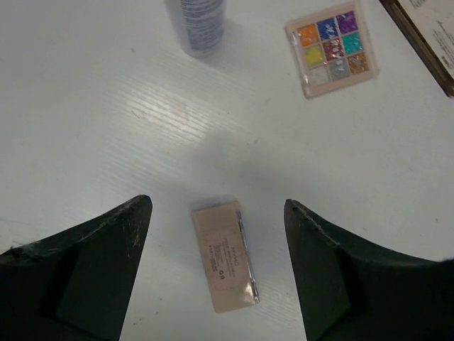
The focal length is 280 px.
- Starting at the multicolour palette at (330, 42) in the picture, which direction, right or left, leads horizontally to the white bottle at (197, 19)?
- left
- Which side of the multicolour palette at (330, 42), left or right, should a spoon go if it must sit between the multicolour palette at (330, 42) and the white bottle at (197, 19) in the picture?
- left
